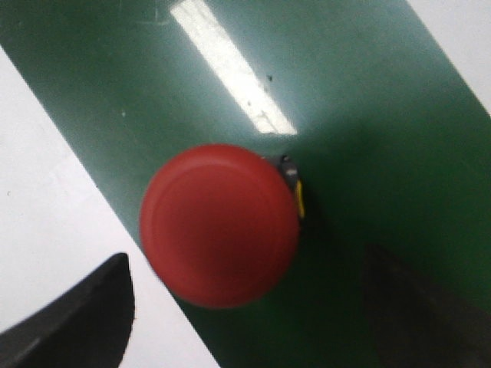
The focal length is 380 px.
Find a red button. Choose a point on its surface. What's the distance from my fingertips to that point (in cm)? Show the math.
Where the fingertips would meet: at (252, 278), depth ≈ 11.7 cm
Red button: at (219, 220), depth ≈ 9.4 cm
Ahead = object depth - fingertip depth = 9.4 - 11.7 = -2.3 cm
Right of the fingertips ≈ -0.9 cm
Down from the fingertips ≈ -2.1 cm
Total distance = √(ahead² + right² + down²) = √((-2.3)² + (-0.9)² + (-2.1)²) = 3.2 cm
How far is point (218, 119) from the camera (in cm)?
16.0
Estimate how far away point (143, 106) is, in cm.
16.5
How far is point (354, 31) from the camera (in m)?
0.151
